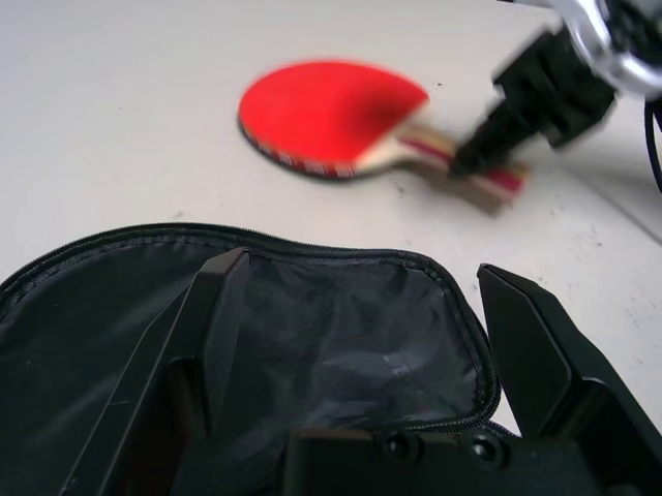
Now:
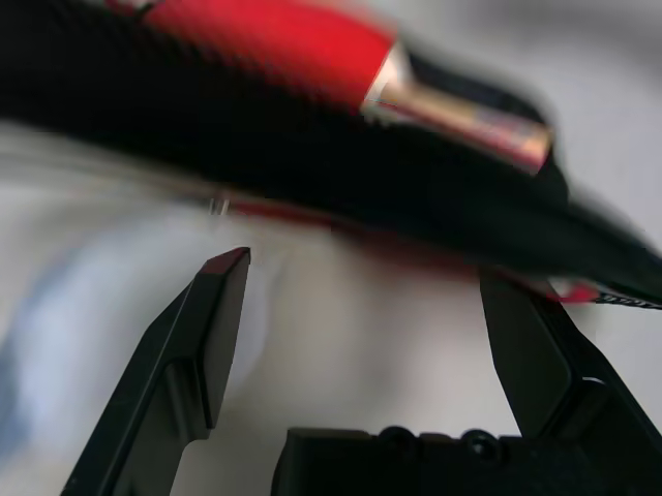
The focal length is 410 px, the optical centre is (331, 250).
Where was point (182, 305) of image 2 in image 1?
on the gripper
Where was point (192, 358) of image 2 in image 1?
on the gripper
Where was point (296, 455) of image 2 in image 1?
on the gripper
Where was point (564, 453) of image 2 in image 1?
on the gripper
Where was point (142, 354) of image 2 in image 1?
on the gripper
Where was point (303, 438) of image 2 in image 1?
on the gripper
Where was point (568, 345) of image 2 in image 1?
on the gripper
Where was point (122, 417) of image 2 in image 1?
on the gripper
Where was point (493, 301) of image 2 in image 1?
on the gripper
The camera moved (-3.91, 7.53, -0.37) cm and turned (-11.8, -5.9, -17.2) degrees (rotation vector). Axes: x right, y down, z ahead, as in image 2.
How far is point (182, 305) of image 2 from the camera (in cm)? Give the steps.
In image 1: it moves with the camera, so can't triangulate
Estimated depth ≈ 9.1 cm
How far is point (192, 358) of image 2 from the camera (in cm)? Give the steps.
In image 1: it moves with the camera, so can't triangulate
Estimated depth ≈ 7.8 cm
